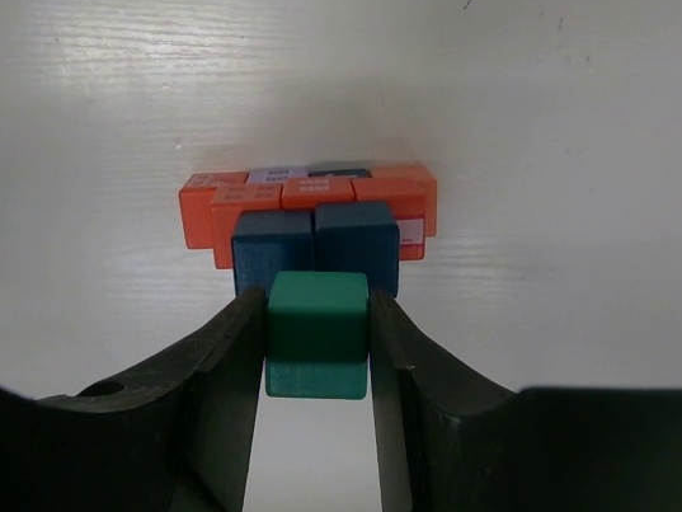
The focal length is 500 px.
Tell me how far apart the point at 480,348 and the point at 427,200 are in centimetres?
11.9

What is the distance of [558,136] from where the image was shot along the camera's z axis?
25.7cm

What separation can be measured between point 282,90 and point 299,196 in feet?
0.224

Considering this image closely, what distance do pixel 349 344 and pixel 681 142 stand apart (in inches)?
9.17

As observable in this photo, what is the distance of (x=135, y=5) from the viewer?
21.9 cm

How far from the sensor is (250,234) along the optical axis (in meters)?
0.177

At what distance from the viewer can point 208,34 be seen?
22.6 centimetres

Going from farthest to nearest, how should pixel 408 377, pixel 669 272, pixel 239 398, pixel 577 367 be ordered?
pixel 577 367 → pixel 669 272 → pixel 239 398 → pixel 408 377

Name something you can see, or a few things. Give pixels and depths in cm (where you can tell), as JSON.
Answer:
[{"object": "teal cube", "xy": [319, 313], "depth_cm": 13.7}, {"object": "purple cube", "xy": [278, 174]}]

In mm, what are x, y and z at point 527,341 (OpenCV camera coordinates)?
(114, 52, 308)

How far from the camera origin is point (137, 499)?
60 mm

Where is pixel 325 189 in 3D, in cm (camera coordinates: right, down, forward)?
(-0.6, -2.8, 20.7)

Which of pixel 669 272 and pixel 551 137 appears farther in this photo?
pixel 669 272

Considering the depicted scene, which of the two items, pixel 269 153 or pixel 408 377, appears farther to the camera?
pixel 269 153

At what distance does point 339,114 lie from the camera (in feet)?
0.805

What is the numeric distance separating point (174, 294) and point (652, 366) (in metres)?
0.300

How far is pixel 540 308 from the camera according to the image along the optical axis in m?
0.299

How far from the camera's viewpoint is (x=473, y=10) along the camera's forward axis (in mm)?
229
